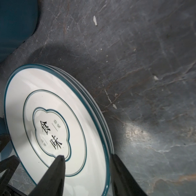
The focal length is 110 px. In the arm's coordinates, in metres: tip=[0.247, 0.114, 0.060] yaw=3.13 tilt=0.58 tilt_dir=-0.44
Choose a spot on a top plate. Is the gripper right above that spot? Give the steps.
Top plate: at (51, 118)
Going straight down, the gripper lands at: (96, 145)
Error right in the picture ≈ -0.077 m
Error up in the picture ≈ 0.005 m
Picture right, in the arm's axes = (cos(yaw), sin(yaw)) = (cos(3.13), sin(3.13)) = (-1.000, 0.012)
Picture up, in the arm's axes = (-sin(yaw), cos(yaw)) = (-0.012, -1.000)
Move = error right × picture right + error up × picture up = -0.077 × (-1.000, 0.012) + 0.005 × (-0.012, -1.000) = (0.077, -0.006) m
New position = tip + move = (0.247, 0.114) + (0.077, -0.006) = (0.324, 0.108) m
Distance to move = √(0.077² + (-0.006)²) = 0.077 m
Lined up (within 0.02 m)? 0.077 ≥ 0.02, so no
